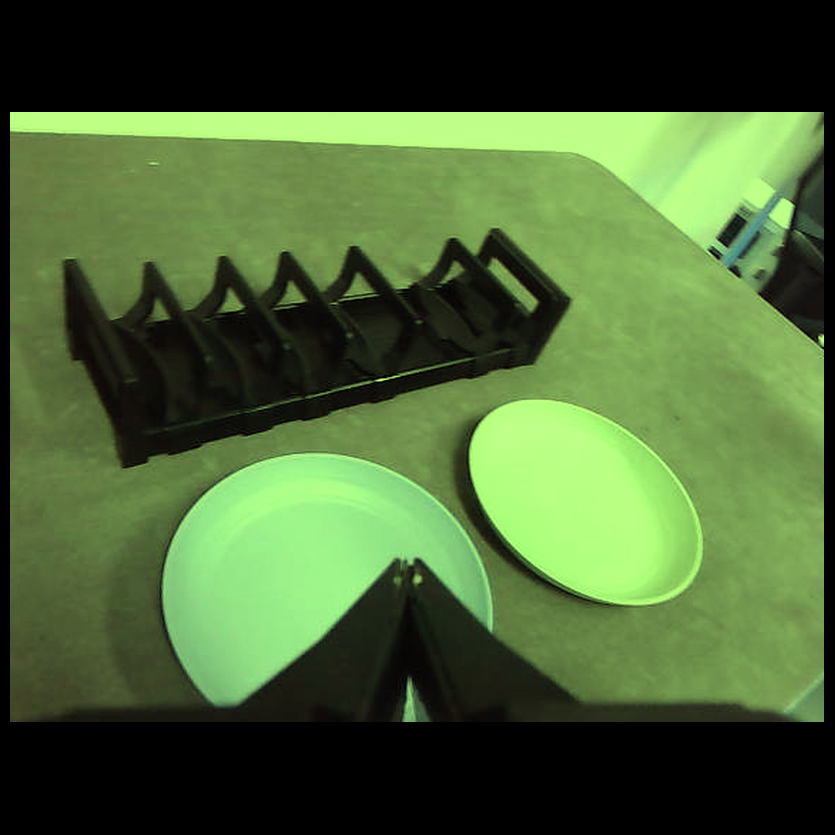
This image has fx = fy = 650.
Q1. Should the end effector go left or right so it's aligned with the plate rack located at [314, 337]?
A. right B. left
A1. B.

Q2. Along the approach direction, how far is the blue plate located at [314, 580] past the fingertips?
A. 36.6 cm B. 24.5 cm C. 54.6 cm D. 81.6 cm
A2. B.

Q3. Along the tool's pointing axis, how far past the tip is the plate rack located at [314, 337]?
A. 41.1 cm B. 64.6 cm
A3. A.

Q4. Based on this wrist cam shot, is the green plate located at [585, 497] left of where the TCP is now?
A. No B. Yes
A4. A.

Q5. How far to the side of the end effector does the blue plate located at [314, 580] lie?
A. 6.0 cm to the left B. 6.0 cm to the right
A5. A.

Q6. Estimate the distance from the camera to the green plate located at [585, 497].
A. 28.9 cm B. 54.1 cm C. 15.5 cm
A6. B.

